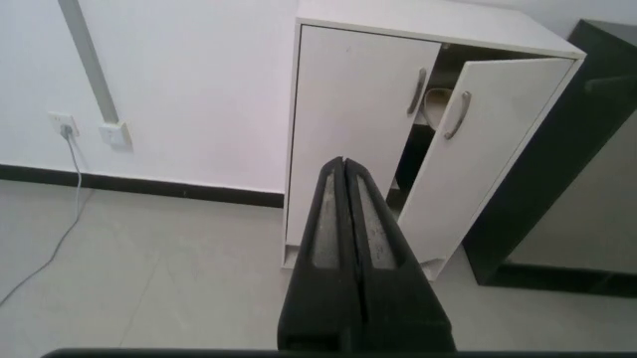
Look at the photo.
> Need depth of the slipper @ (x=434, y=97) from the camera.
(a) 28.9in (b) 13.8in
a
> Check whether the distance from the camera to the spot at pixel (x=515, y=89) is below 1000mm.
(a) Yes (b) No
a
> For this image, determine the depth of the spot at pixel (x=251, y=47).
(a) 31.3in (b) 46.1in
a
